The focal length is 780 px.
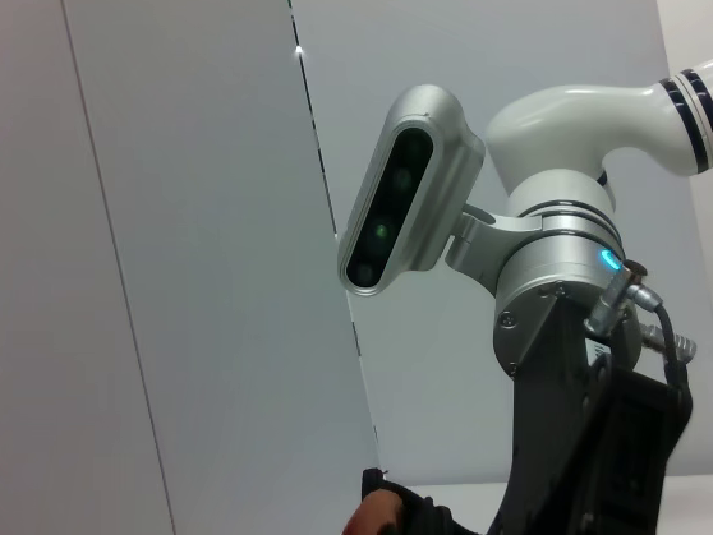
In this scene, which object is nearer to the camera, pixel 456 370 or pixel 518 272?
pixel 518 272

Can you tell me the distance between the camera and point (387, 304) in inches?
37.46

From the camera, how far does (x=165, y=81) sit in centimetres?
67.5

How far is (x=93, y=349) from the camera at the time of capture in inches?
21.77

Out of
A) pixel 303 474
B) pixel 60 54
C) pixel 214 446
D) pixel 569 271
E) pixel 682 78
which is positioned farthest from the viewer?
pixel 303 474

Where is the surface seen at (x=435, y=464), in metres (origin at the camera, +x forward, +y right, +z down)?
(0.969, 0.097, 0.244)

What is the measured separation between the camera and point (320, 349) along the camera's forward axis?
890mm

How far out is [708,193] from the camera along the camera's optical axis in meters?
1.808

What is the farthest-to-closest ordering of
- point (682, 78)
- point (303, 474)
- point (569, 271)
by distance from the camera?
point (303, 474)
point (682, 78)
point (569, 271)

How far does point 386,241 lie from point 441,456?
0.651 meters

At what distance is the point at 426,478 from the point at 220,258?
43.1 centimetres

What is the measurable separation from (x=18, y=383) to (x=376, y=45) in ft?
1.885

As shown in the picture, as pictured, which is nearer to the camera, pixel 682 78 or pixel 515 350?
pixel 515 350

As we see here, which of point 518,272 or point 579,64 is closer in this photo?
point 518,272

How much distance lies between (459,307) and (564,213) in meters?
0.535

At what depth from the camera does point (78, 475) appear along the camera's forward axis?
0.524m

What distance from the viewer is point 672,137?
17.79 inches

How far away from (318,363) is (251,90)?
310 millimetres

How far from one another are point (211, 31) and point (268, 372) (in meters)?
0.340

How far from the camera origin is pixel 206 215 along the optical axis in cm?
70.8

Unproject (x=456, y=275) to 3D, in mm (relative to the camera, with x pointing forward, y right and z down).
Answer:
(916, 117, 9)

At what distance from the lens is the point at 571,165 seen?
0.460 meters

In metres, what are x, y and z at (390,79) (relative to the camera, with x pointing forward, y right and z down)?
(0.898, 0.039, -0.216)
